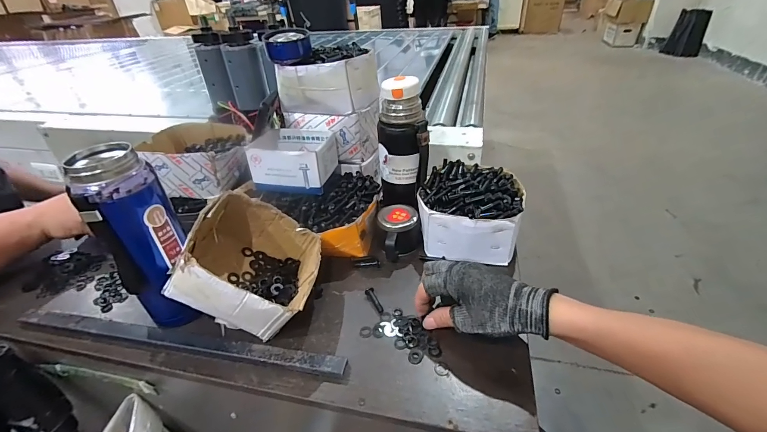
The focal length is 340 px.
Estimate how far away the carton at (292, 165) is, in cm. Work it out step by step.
Opposite edges: (246, 159), (338, 159)
Real size ≈ 14.6 cm
Size in the image = 338 - 246 = 92 px
Depth = focal length * real size / size in the image = 340 * 14.6 / 92 = 54.0 cm
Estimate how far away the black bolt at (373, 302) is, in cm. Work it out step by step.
Opposite edges: (367, 288), (381, 315)
Real size ≈ 3.9 cm
Size in the image = sqrt((381 - 367)^2 + (315 - 288)^2) = 30 px
Depth = focal length * real size / size in the image = 340 * 3.9 / 30 = 44.2 cm
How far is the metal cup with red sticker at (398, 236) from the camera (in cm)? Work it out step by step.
Opposite edges: (394, 204), (394, 262)
Real size ≈ 8.7 cm
Size in the image = 262 - 204 = 58 px
Depth = focal length * real size / size in the image = 340 * 8.7 / 58 = 51.0 cm
